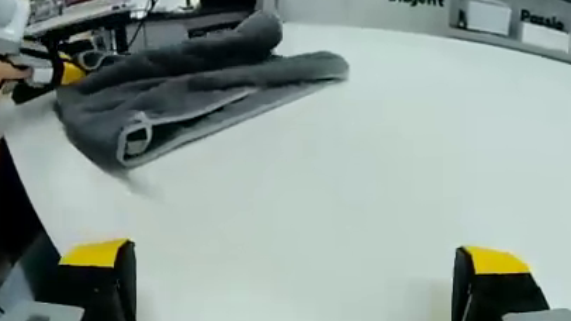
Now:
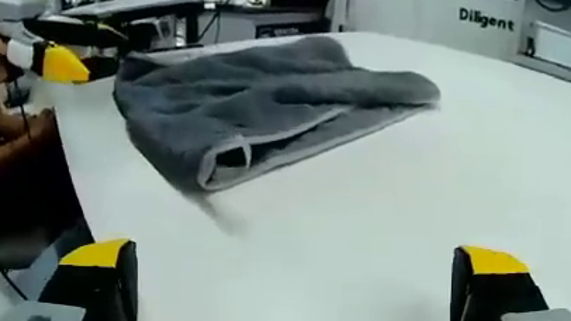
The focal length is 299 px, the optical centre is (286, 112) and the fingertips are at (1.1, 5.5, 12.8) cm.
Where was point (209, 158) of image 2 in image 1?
[122, 138]
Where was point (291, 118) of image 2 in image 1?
[200, 101]
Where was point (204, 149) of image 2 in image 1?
[119, 132]
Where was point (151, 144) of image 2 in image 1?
[80, 138]
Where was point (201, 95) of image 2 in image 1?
[125, 92]
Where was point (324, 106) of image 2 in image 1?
[233, 89]
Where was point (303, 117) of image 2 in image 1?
[211, 99]
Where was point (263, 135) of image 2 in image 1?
[170, 116]
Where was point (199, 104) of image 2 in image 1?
[123, 100]
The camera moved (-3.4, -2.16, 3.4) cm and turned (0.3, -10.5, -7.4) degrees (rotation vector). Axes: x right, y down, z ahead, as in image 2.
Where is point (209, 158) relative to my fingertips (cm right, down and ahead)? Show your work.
Same point in image 1: (122, 138)
Lens distortion: large, but it has little effect on this depth
Corrected for the turn = (122, 138) rotated by (-0.3, 10.5, 7.4) degrees = (185, 121)
Disparity in y = 121 − 158 = -37 px
Pixels from centre = 121 − 112 = 9 px
Depth = (focal length × move down − pixels from centre × move ahead) / disparity = (299 × (-2.16) − 9 × 3.4) / (-37) = (-645.84 − 30.6) / (-37) = -676.44 / (-37) = 18.3 cm
Right of the camera = (x − centre x) × depth / focal length = (209 − 286) × 18.3 / 299 = -4.7 cm
Down from the camera = (y − centre y) × depth / focal length = (158 − 112) × 18.3 / 299 = 2.8 cm
Offset = (right, down, depth) − fingertips = (-4.7, 2.8, 18.3) − (1.1, 5.5, 12.8) = (-5.8, -2.7, 5.5) cm
Would closing now pinch that exact spot? no
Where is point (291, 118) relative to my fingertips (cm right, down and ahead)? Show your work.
Same point in image 1: (200, 101)
Lens distortion: too large to triangulate
Estimated depth ≈ 26.9 cm
Right of the camera = (x − centre x) × depth / focal length = (291 − 286) × 26.9 / 299 = 0.4 cm
Down from the camera = (y − centre y) × depth / focal length = (118 − 112) × 26.9 / 299 = 0.5 cm
Offset = (right, down, depth) − fingertips = (0.4, 0.5, 26.9) − (1.1, 5.5, 12.8) = (-0.7, -5.0, 14.1) cm
Would closing now pinch that exact spot? no
